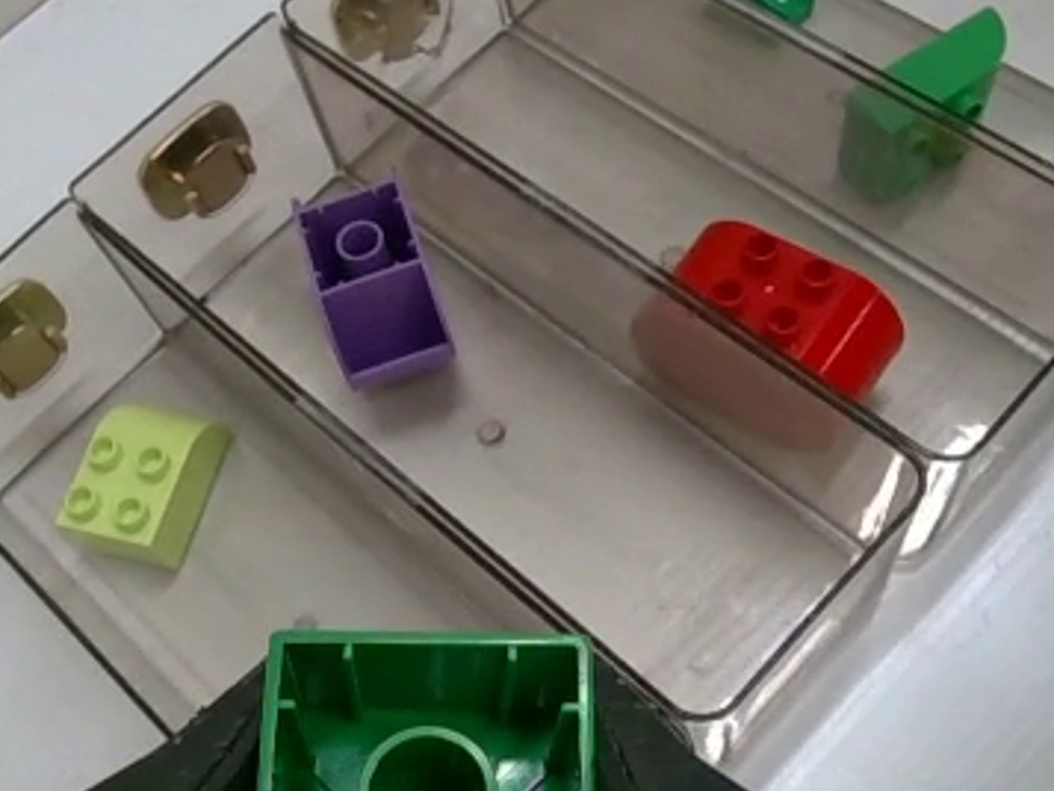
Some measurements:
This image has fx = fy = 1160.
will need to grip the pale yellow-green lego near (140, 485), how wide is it 0.036 m.
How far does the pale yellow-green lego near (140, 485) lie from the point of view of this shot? 0.329 m.
